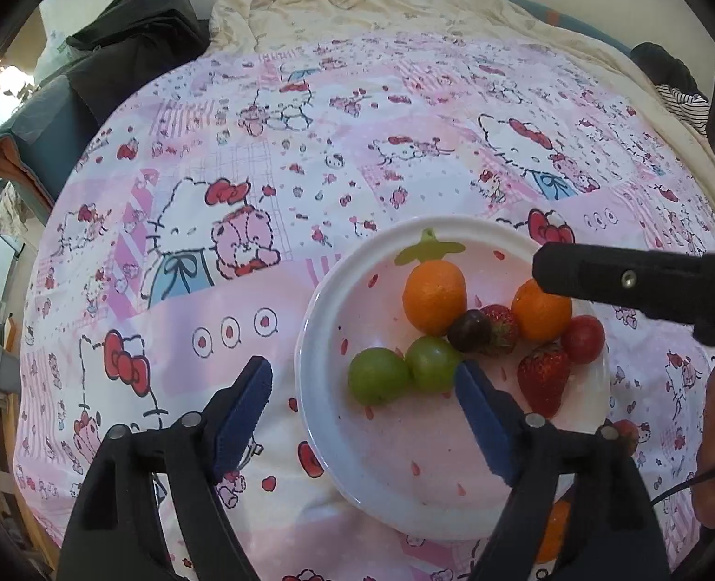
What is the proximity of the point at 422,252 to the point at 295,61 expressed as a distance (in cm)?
45.5

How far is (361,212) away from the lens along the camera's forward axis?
0.651 feet

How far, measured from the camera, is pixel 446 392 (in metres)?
0.156

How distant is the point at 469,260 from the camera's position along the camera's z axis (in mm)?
187

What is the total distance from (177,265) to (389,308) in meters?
0.144

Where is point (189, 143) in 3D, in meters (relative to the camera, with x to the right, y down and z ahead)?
(-0.182, -0.157, 0.240)

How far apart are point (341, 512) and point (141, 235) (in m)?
0.239

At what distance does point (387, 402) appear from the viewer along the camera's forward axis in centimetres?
14.3

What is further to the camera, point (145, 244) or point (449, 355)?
point (145, 244)

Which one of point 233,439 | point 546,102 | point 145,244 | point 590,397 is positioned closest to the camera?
point 233,439

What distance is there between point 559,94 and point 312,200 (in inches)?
19.78

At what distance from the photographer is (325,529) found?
0.351ft

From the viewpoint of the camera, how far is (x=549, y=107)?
29.1 centimetres

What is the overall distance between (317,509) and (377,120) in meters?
0.332

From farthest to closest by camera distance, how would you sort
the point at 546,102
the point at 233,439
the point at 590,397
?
the point at 546,102 > the point at 590,397 > the point at 233,439

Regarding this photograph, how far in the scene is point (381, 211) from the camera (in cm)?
19.8

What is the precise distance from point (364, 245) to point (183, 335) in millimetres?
126

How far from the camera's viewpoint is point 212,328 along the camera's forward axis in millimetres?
157

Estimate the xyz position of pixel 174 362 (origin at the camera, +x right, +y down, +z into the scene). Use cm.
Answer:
(-11.2, 4.4, 14.5)

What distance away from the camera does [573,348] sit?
0.133 meters

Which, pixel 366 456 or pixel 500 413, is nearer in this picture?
pixel 500 413

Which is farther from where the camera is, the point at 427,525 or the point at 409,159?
the point at 409,159

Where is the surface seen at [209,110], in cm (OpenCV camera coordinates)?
(-18.9, -22.7, 27.5)
